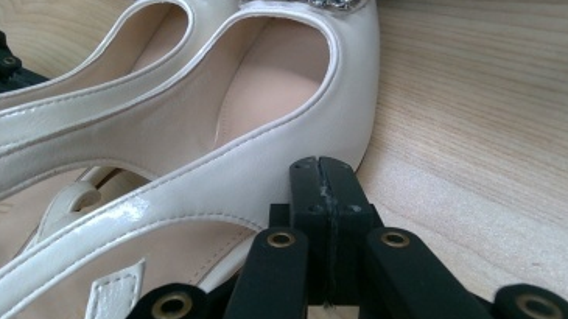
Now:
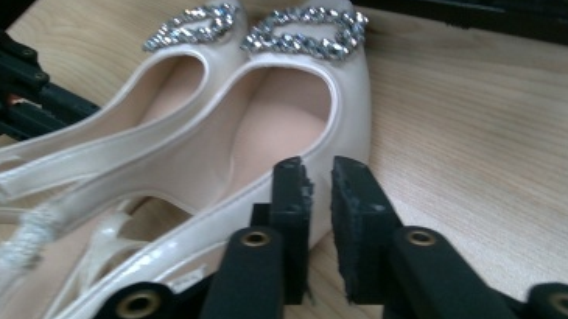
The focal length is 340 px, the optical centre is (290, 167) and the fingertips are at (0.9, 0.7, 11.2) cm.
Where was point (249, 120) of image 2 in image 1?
[239, 81]
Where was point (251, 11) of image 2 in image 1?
out of view
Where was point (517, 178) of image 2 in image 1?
out of view
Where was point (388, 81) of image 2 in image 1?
[403, 34]
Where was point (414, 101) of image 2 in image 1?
[438, 56]
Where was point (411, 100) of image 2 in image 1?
[432, 54]
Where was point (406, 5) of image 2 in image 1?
out of view
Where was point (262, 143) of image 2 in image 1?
[250, 108]
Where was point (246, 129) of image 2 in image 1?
[235, 92]
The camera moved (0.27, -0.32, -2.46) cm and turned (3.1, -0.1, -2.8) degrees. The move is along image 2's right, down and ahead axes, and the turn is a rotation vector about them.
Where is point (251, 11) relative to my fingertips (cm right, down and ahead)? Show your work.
Same point in image 1: out of view, so can't triangulate
Depth by eye ≈ 25.2 cm
Right of the camera = (x - centre x) * depth / focal length = (251 - 290) * 25.2 / 340 = -2.9 cm
Down from the camera = (y - centre y) * depth / focal length = (11 - 167) * 25.2 / 340 = -11.6 cm
Offset = (right, down, depth) - fingertips = (-2.9, -11.6, 25.2) - (0.9, 0.7, 11.2) = (-3.8, -12.3, 14.0) cm
If I closed now, would that point be between the fingertips? no
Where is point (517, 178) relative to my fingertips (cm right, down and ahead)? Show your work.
Same point in image 1: out of view, so can't triangulate
Depth by eye ≈ 13.6 cm
Right of the camera = (x - centre x) * depth / focal length = (517 - 290) * 13.6 / 340 = 9.1 cm
Down from the camera = (y - centre y) * depth / focal length = (178 - 167) * 13.6 / 340 = 0.4 cm
Offset = (right, down, depth) - fingertips = (9.1, 0.4, 13.6) - (0.9, 0.7, 11.2) = (8.2, -0.3, 2.4) cm
If I closed now, would that point be between the fingertips? no
